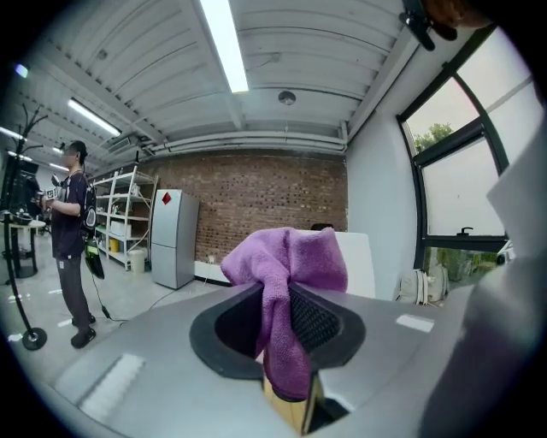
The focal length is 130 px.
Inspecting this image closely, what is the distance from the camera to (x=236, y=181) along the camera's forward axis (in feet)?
7.112

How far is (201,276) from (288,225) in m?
1.807

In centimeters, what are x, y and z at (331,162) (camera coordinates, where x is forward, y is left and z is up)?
(213.1, -106.7, 102.0)

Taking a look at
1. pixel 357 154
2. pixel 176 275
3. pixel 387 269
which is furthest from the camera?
pixel 357 154

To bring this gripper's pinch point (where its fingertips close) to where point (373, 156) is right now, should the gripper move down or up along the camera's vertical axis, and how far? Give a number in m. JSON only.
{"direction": "up", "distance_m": 0.856}

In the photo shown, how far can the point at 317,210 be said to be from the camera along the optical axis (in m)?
2.064

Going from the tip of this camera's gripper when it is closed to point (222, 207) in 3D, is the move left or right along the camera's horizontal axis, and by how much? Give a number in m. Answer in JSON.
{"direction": "left", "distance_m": 0.874}

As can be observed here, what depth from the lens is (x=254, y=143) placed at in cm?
205.6

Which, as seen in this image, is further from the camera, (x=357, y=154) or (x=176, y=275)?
(x=357, y=154)

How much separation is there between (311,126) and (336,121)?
17.10 inches

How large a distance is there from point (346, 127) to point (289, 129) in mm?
1008

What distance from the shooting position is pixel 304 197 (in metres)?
2.091

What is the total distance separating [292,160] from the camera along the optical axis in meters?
2.159

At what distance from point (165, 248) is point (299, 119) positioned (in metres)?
2.910

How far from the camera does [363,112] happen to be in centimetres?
123.2

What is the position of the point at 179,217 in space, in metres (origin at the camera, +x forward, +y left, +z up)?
(1.618, 1.333, 0.001)

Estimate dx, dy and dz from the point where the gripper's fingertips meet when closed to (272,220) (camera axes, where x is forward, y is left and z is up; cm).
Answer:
(197.5, 1.7, 1.3)

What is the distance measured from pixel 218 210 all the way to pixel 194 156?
132.8cm

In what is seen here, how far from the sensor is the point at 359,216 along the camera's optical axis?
1692mm

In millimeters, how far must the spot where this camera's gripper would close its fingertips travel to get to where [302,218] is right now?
2010

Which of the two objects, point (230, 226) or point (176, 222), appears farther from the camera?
point (230, 226)

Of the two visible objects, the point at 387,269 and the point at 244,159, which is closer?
the point at 387,269

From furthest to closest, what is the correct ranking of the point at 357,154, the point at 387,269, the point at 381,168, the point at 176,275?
the point at 357,154 > the point at 176,275 > the point at 381,168 > the point at 387,269

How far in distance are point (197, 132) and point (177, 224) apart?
191.2cm

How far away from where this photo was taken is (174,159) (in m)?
2.268

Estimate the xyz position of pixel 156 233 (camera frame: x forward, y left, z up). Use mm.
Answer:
(1540, 1737, -230)

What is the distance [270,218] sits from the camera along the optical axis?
2.088 meters
